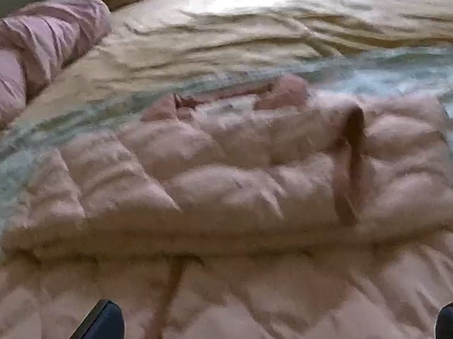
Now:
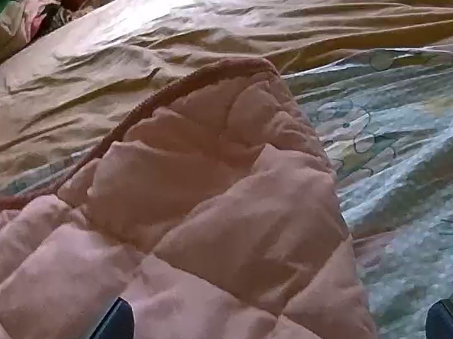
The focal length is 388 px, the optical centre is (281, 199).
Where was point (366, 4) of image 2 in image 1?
out of view
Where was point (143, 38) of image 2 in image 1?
[281, 11]
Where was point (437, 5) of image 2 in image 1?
out of view
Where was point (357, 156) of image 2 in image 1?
[452, 93]
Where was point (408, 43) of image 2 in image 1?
out of view
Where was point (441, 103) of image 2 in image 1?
out of view
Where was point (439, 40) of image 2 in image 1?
out of view
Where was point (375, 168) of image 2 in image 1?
out of view
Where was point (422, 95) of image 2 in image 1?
out of view
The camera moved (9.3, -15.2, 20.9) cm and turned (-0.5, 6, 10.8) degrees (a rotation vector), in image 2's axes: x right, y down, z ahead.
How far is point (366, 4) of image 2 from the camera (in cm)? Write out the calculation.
Same point in image 1: out of view, so can't triangulate
Depth by eye ~ 49.0 cm
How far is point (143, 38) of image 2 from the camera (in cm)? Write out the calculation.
Same point in image 1: (281, 11)
Lens distortion: too large to triangulate
Depth by eye ~ 70.2 cm
